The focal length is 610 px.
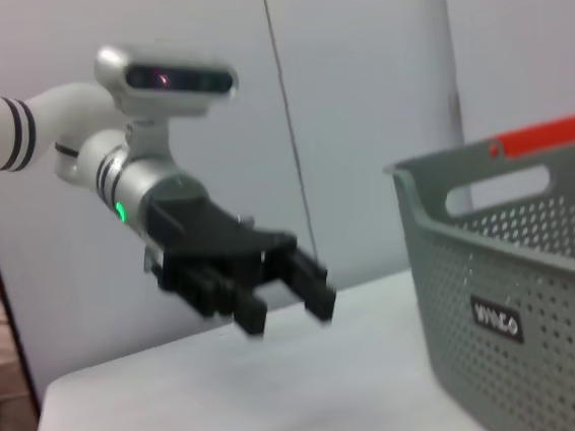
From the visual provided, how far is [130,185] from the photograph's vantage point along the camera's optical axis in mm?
499

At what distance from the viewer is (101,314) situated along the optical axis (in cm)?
81.1

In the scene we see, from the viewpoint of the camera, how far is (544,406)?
37.7cm

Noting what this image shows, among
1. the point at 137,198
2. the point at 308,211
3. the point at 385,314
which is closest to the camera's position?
the point at 137,198

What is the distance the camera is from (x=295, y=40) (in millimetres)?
834

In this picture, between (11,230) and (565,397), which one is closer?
(565,397)

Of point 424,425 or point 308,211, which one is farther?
point 308,211

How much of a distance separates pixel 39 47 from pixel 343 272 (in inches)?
19.74

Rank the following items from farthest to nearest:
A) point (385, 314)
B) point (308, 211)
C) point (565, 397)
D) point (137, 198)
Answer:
point (308, 211)
point (385, 314)
point (137, 198)
point (565, 397)

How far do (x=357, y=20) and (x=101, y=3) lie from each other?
33.6 centimetres

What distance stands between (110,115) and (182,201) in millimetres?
129

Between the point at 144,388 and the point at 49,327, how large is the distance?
19.6 cm

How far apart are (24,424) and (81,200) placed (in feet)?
3.29

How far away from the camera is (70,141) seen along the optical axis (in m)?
0.56

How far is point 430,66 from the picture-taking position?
891mm

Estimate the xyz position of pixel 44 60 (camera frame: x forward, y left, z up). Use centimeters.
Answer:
(75.3, 29.3, 18.7)

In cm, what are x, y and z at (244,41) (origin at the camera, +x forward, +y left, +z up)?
(81.6, 5.7, 22.9)

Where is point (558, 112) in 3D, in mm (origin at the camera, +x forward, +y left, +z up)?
(717, -313, 119)

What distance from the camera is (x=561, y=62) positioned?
700 mm

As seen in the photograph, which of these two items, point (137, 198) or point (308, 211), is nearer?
point (137, 198)

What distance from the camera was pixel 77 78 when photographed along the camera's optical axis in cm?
76.5

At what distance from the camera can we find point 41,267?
784 millimetres

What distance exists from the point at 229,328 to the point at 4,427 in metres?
1.02
